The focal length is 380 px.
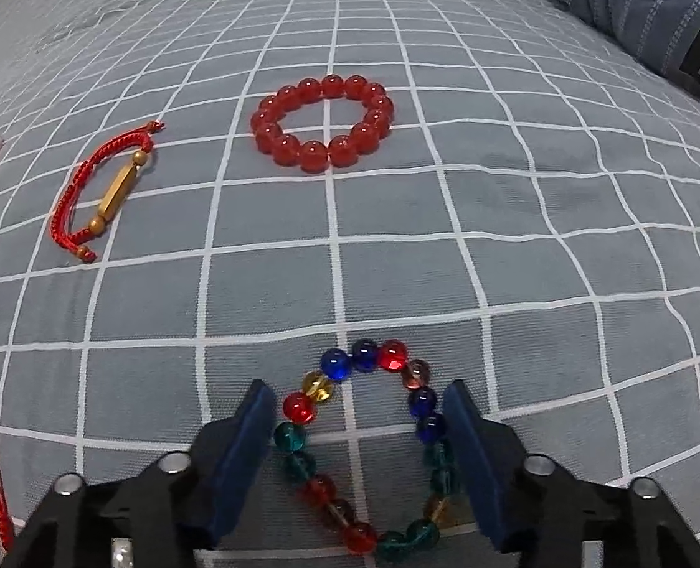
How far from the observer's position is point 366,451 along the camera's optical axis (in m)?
0.108

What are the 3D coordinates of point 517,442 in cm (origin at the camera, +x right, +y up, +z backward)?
(4.0, -3.8, -8.1)

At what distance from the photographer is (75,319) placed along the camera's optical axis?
12.6cm

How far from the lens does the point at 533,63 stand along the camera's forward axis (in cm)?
23.3

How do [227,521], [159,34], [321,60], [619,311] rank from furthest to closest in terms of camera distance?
[159,34], [321,60], [619,311], [227,521]

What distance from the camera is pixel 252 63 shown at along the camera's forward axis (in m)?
0.226

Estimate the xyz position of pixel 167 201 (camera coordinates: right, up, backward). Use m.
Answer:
(-0.082, 0.038, -0.157)

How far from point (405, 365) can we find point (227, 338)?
0.198ft

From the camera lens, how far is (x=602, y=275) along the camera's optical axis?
0.138 metres

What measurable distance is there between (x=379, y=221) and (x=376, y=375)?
0.062 meters

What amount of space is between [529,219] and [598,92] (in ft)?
0.537

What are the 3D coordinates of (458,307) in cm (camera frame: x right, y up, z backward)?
(3.8, -0.8, -13.1)

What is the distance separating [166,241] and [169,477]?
105mm

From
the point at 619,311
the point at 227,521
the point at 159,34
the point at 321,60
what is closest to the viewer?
the point at 227,521

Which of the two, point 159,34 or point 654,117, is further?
point 159,34

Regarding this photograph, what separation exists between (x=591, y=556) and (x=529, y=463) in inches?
2.64

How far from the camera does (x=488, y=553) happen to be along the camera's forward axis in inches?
3.53

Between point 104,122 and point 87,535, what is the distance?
238 mm

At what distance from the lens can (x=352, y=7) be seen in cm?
30.5

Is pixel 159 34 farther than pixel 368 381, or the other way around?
pixel 159 34

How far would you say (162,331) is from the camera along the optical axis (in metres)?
0.126

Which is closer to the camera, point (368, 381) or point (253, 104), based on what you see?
point (368, 381)

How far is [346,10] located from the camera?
0.975 ft
